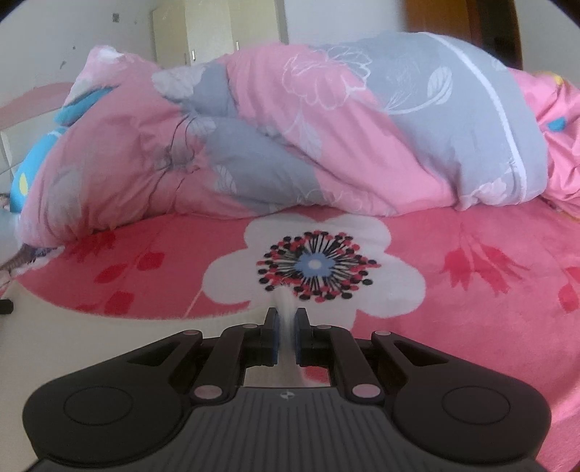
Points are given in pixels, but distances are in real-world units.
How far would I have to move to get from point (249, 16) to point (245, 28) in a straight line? 10 cm
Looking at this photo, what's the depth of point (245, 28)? 144 cm
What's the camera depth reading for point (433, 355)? 7 cm
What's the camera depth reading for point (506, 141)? 25 cm
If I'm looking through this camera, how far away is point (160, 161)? 38 cm
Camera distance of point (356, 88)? 27 cm
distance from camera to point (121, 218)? 40 cm
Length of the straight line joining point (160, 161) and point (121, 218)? 12 cm
